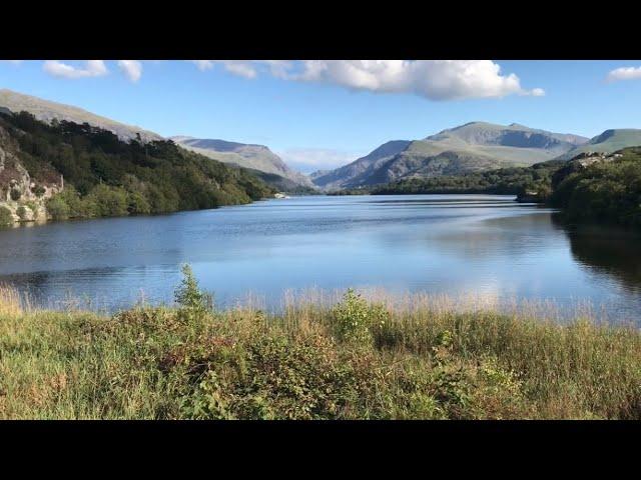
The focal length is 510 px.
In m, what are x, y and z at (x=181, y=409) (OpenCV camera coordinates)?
(-1.62, 1.99, 5.98)

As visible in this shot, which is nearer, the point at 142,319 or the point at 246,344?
the point at 246,344

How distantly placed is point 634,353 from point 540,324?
2.72 m

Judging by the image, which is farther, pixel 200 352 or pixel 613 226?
pixel 613 226

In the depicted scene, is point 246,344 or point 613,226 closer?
point 246,344

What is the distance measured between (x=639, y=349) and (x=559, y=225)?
5220 cm

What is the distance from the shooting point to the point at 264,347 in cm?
873

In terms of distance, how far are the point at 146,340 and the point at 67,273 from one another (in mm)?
25892

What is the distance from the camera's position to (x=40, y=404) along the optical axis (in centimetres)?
601

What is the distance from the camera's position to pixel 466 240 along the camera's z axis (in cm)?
4569

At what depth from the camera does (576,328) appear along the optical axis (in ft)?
42.5

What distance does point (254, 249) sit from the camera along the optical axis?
43281 millimetres

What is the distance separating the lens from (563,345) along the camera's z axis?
37.2 feet

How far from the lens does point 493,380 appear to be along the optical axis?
742cm

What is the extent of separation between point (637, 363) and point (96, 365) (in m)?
9.96

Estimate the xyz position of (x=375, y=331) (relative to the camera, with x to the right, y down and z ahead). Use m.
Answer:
(1.40, 2.35, 13.12)

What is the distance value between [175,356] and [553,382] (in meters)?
6.33

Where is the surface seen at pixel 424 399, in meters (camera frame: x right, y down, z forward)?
(1.23, 1.89, 6.05)

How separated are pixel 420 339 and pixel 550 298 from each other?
13.1 m

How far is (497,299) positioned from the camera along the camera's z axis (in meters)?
22.7

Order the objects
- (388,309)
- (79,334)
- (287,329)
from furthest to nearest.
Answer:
(388,309) > (287,329) > (79,334)

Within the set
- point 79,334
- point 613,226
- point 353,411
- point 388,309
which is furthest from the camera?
point 613,226

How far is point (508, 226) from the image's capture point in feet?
195
